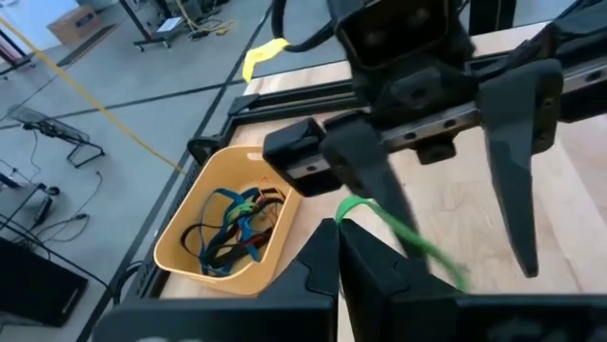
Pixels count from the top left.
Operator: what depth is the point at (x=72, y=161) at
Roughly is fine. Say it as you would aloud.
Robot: Two hundred sixty-three centimetres
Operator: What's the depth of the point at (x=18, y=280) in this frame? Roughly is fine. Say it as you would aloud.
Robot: One hundred thirty-four centimetres
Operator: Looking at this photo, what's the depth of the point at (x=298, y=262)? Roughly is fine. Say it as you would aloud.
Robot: Seven centimetres
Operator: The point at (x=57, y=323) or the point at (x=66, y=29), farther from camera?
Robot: The point at (x=66, y=29)
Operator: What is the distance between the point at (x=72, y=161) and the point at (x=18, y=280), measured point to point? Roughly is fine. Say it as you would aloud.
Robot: One hundred fifty-eight centimetres
